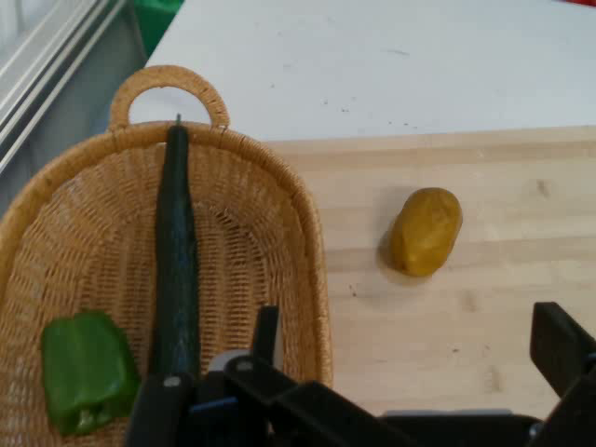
Prompt: If a detector's box for the cucumber landed squarely on the potato, is the box displaced to the left or right of where it belongs?
Response: right

Prompt: Relative to the basket @ (85,234), is steering to the left a move toward or away from it?
Response: toward

Prompt: If something were placed exactly halfway between the cucumber and the potato, would it appear to the left of the cucumber?
Response: no

